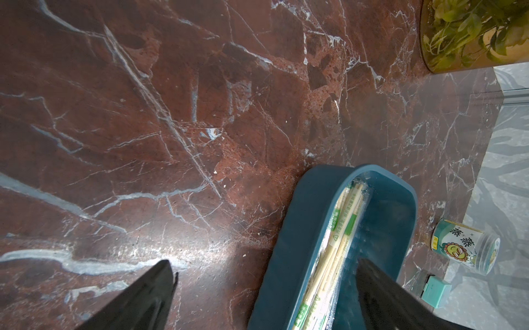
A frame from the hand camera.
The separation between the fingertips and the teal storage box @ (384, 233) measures 22.9cm.
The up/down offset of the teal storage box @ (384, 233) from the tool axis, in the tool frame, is 10.3cm down.
